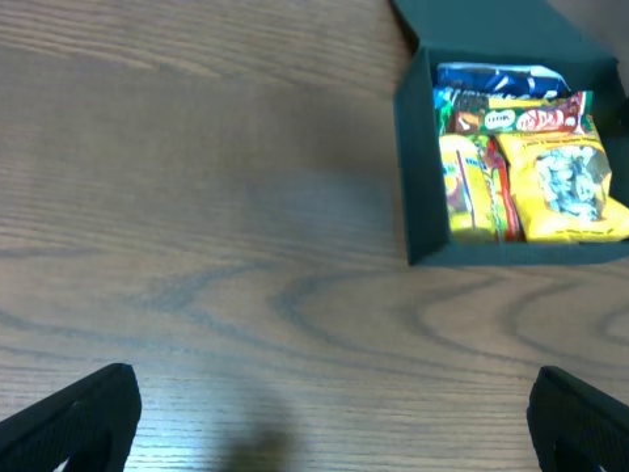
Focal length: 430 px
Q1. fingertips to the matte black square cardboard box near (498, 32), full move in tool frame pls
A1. 0.168 metres right, 0.069 metres up and 0.400 metres forward in the hand's frame.

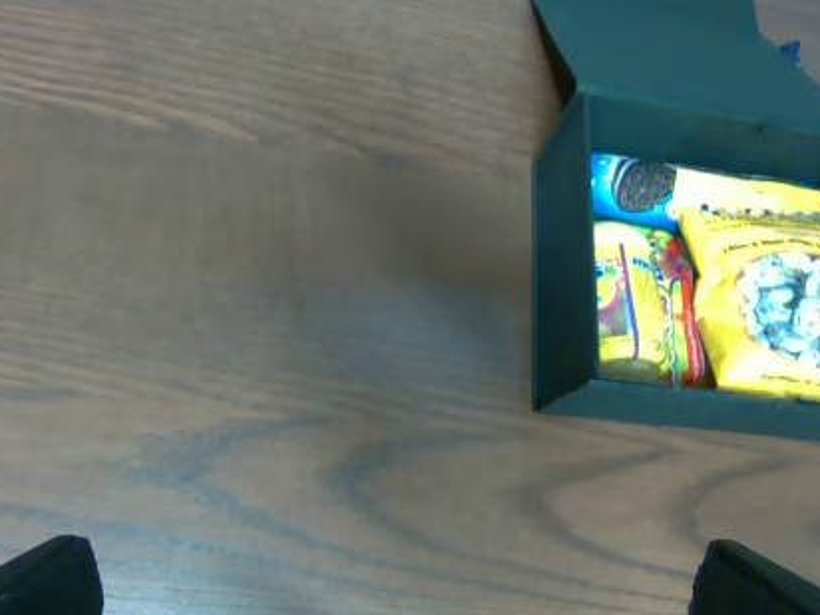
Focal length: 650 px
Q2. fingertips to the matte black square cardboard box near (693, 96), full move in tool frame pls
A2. 0.193 metres right, 0.033 metres up and 0.367 metres forward in the hand's frame.

